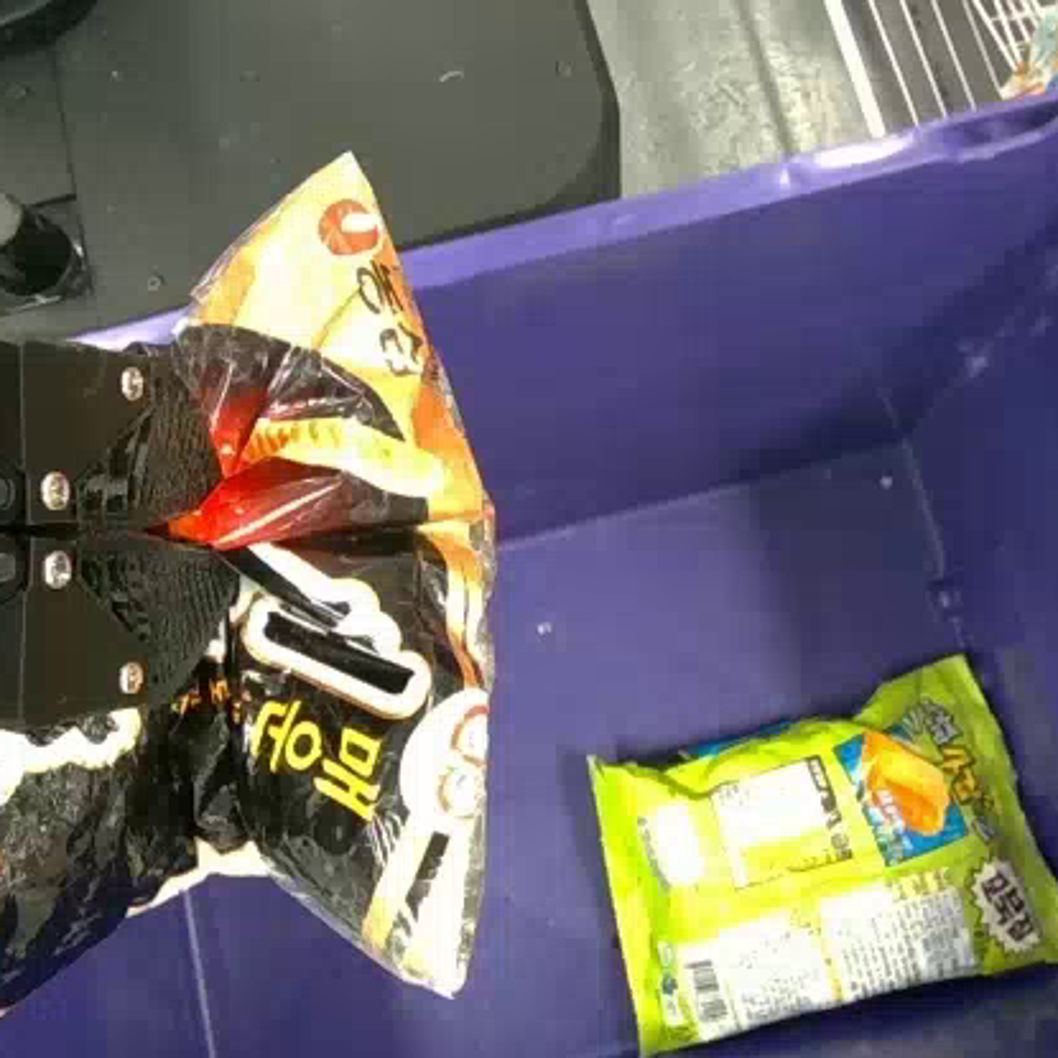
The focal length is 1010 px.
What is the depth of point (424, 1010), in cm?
36.0
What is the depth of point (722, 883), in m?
0.345
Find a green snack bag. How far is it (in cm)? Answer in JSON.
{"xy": [837, 865], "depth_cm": 34.3}
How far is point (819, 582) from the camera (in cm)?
38.9
